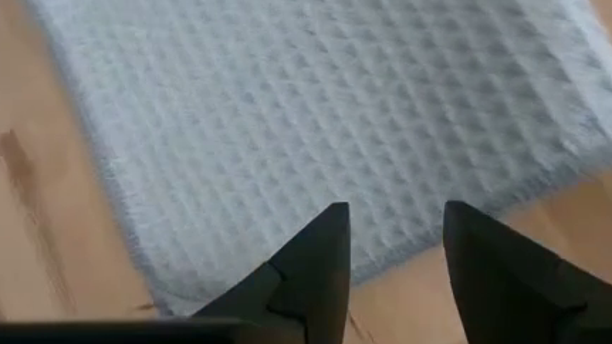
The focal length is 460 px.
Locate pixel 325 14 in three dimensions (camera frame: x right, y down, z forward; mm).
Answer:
(7, -50, 144)

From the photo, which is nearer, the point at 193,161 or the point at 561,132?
the point at 561,132

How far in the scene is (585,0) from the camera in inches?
4.41

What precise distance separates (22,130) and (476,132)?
19.7 centimetres

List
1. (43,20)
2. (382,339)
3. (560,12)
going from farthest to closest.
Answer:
(43,20) > (382,339) > (560,12)

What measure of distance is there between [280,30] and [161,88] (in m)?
0.05

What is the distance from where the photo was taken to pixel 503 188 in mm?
127

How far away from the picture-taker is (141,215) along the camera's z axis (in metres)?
0.19

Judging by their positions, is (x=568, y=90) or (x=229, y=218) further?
(x=229, y=218)

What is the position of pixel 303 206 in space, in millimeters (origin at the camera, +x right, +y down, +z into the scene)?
(0, 11, 158)

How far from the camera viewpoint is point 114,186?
0.640 feet

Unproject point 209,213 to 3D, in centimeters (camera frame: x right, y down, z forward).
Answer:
(-3.5, 1.5, 17.5)

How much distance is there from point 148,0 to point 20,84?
0.08 m

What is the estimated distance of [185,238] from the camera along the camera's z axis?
182 mm

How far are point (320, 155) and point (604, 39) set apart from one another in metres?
0.09

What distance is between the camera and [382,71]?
0.452 ft

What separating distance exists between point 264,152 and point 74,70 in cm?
9.3

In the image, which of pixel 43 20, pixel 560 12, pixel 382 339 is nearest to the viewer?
pixel 560 12

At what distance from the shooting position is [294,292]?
66mm

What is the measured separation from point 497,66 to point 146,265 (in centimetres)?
15.0

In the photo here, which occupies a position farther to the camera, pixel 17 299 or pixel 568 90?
pixel 17 299

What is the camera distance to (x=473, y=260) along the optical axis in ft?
0.27

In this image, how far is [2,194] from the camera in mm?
229
